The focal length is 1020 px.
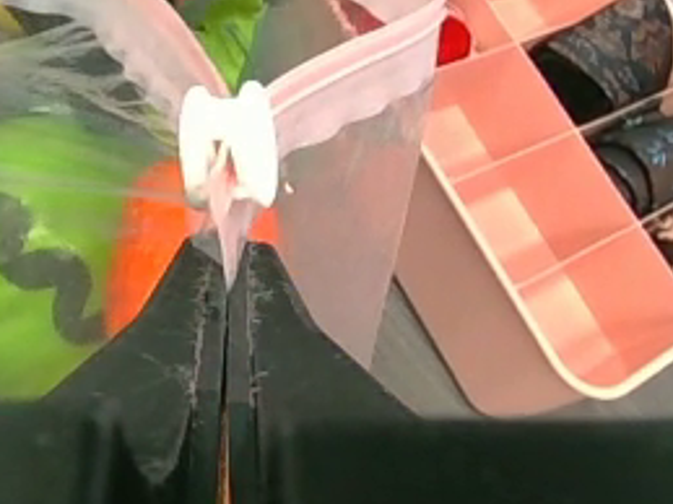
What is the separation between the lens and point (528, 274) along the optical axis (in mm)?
585

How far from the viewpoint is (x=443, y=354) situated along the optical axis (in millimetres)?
537

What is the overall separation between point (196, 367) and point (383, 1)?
11.1cm

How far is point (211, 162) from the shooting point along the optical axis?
12.1 cm

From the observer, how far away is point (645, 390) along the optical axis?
59.6 centimetres

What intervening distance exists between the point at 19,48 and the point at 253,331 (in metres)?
0.099

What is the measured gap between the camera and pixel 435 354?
1.774 feet

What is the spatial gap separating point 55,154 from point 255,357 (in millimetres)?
93

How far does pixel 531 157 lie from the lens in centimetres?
58.2

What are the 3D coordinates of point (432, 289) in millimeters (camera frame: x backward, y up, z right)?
(-520, -18, 47)

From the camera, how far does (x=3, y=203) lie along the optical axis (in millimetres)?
182

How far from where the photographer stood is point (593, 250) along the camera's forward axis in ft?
1.866

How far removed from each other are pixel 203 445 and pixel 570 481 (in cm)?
4.9

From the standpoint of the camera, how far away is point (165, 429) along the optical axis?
80 millimetres

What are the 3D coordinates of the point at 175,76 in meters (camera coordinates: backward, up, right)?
(-0.142, 0.025, -0.023)

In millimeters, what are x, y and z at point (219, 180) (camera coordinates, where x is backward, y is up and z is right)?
(-121, 9, -14)
